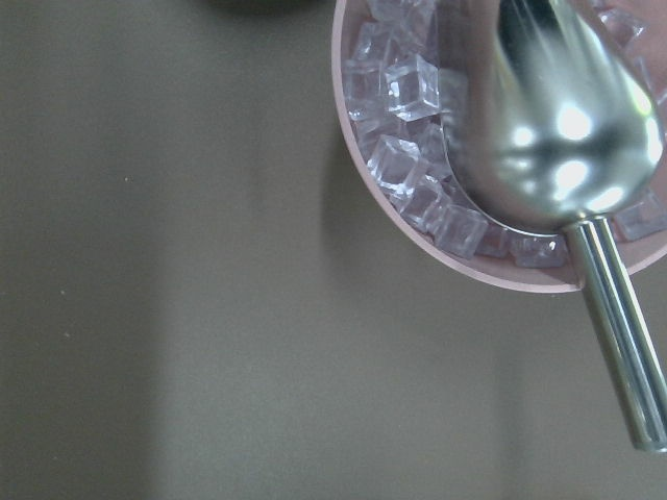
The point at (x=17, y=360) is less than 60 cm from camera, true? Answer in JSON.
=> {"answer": true}
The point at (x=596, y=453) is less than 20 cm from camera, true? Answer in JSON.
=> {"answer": false}
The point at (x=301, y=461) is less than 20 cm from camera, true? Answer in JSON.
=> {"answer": false}
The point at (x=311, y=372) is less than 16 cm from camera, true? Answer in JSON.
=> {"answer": false}
